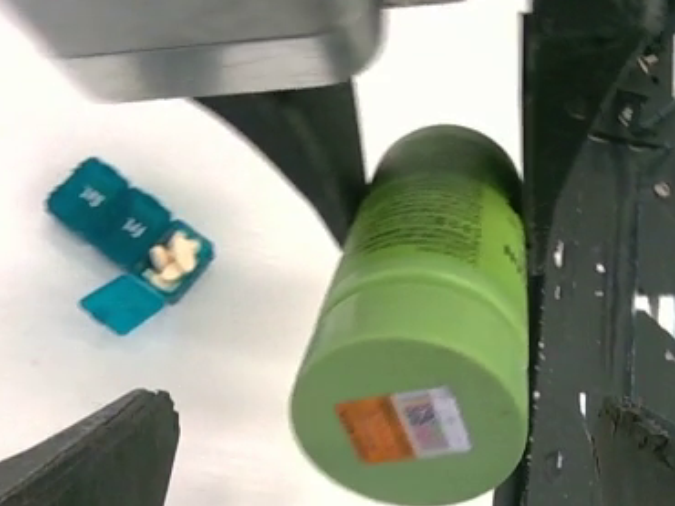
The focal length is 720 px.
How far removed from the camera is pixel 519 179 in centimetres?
21.3

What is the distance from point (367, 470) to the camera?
6.05 inches

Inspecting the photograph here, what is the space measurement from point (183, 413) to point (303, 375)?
0.859 feet

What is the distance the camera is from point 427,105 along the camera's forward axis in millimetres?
470

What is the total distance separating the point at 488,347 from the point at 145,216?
0.967 feet

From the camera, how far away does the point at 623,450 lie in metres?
0.123

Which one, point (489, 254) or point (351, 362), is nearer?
point (351, 362)

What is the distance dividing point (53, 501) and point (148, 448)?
1.47 inches

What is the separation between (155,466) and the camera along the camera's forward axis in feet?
0.449

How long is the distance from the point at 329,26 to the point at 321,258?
34.7 centimetres

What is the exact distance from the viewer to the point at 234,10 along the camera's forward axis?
0.078 m

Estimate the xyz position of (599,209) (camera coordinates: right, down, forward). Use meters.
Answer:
(0.170, -0.029, 0.458)

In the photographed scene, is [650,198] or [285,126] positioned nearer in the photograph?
[285,126]

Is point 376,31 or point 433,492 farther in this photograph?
point 433,492

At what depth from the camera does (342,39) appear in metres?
0.082

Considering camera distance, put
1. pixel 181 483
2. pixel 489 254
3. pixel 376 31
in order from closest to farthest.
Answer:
pixel 376 31 → pixel 489 254 → pixel 181 483

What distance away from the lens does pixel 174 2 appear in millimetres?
79

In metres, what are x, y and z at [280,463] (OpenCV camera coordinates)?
(-0.031, 0.113, 0.382)

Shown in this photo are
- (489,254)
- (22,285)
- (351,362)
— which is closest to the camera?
(351,362)

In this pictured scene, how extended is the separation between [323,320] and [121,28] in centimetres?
8.3

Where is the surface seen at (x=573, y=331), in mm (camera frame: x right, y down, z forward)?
(145, 48, 428)

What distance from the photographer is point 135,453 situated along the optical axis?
126 millimetres

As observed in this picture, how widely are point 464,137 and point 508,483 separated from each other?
254 mm
